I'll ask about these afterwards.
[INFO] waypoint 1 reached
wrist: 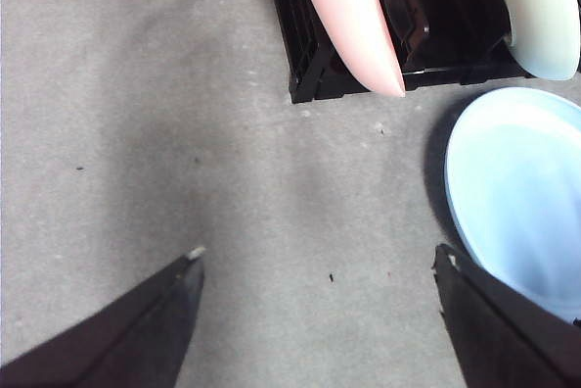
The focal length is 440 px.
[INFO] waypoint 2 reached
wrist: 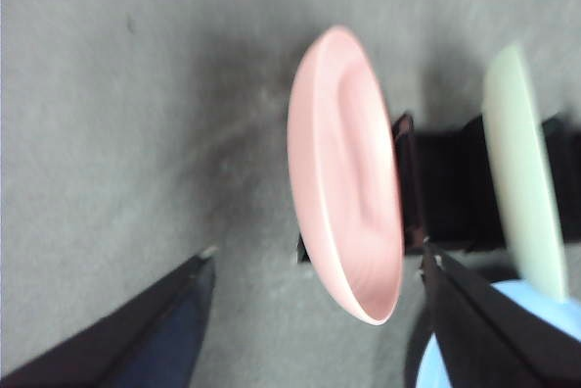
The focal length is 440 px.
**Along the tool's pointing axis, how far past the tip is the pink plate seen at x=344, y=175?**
23.1 centimetres

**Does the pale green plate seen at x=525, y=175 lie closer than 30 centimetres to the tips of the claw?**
yes

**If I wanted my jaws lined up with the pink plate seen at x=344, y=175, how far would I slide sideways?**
right 1.9 centimetres

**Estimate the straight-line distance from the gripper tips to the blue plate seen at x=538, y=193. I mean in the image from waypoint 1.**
31.5 centimetres

